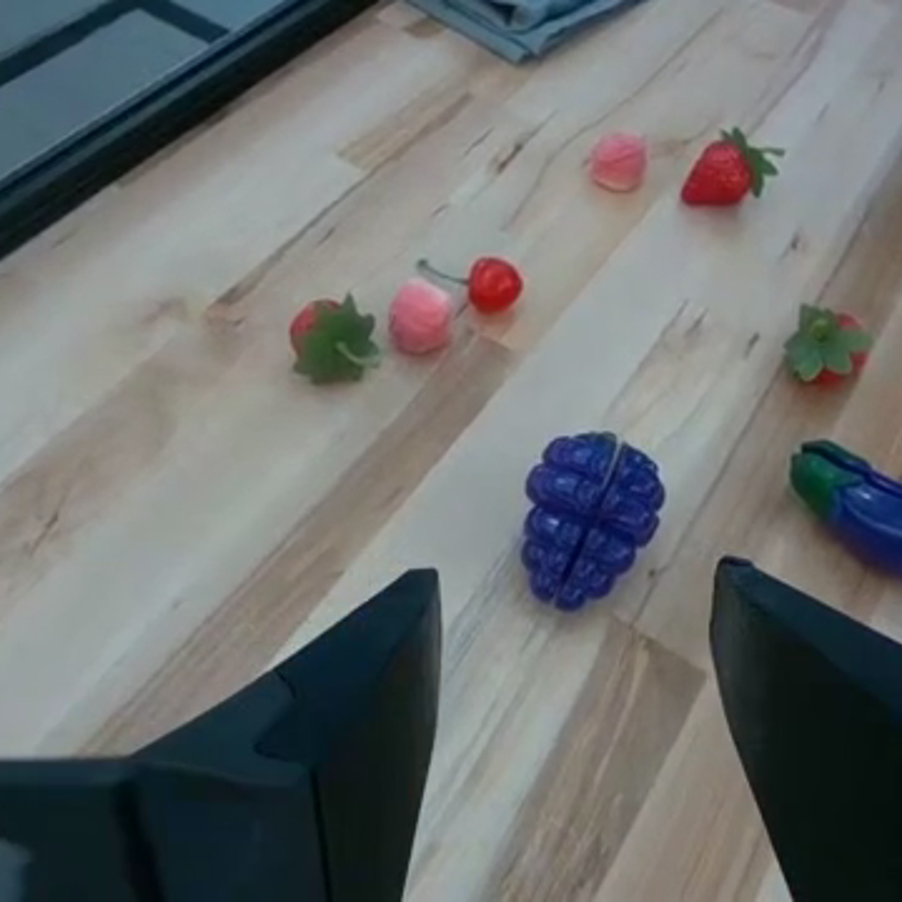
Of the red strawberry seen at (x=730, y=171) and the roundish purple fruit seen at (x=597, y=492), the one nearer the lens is the roundish purple fruit.
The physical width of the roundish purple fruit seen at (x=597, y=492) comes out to 4 centimetres.
